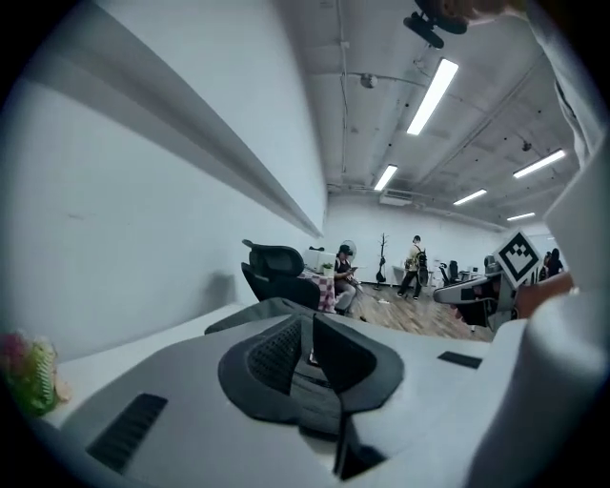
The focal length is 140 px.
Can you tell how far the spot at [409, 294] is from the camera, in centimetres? 330.7 cm
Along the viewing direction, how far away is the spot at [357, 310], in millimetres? 2392 mm
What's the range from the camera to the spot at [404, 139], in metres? 2.173 m
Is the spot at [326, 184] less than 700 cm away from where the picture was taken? yes
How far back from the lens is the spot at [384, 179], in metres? 2.977 m
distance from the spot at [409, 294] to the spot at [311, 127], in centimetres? 441.9 cm
